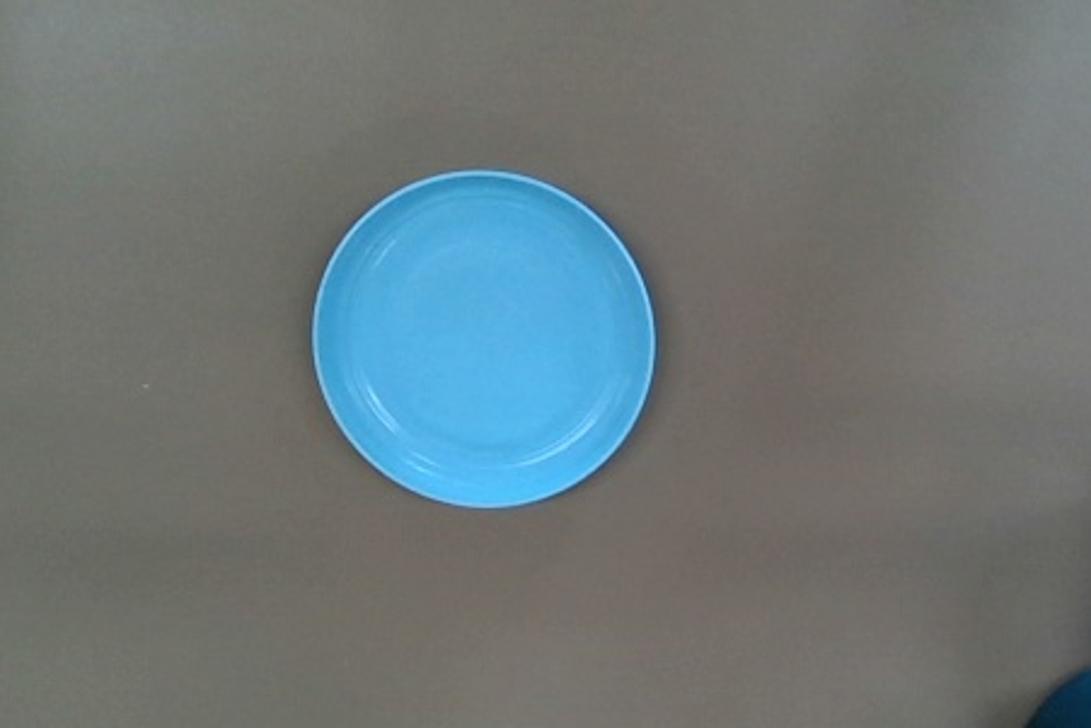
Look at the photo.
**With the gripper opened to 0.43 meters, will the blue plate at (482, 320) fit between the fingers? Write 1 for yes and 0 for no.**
1

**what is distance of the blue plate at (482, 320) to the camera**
56.4 centimeters.

